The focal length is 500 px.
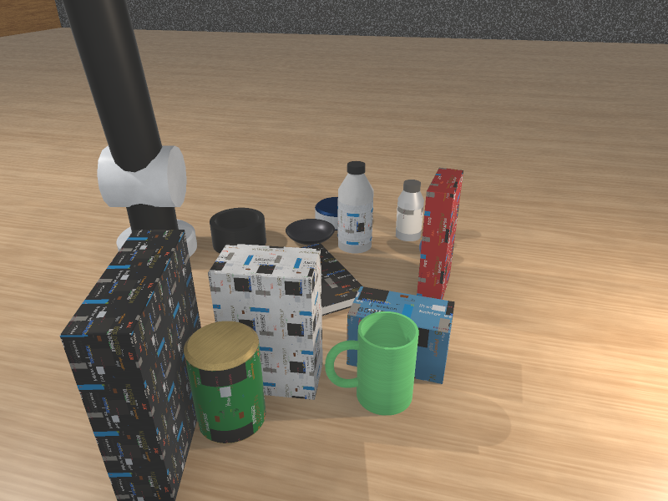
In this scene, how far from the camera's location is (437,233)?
67.8cm

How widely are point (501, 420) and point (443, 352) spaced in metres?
0.094

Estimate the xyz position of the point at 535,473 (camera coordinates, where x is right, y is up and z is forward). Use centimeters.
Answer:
(19.9, -22.0, 49.8)

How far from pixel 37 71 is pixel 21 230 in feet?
5.959

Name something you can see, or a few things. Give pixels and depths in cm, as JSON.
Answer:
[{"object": "bottle", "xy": [355, 210], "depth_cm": 83.5}, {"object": "box", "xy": [439, 232], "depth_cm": 67.6}, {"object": "mug", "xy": [381, 364], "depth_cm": 52.6}]

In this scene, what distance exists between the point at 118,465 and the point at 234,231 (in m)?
0.458

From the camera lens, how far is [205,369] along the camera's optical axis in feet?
1.558

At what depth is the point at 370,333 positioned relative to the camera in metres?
0.576

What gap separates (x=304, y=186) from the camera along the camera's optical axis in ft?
3.730

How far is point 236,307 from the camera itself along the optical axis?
52.9cm

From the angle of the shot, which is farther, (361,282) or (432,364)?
(361,282)

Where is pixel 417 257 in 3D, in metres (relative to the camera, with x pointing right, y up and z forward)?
(0.142, -0.012, 0.862)

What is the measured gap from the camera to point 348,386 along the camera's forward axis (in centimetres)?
56.9

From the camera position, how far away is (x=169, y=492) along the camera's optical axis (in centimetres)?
46.3

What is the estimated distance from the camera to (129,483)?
0.455 metres

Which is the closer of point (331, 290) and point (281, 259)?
point (281, 259)

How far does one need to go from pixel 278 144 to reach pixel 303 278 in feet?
3.155

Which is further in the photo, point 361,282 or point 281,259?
point 361,282
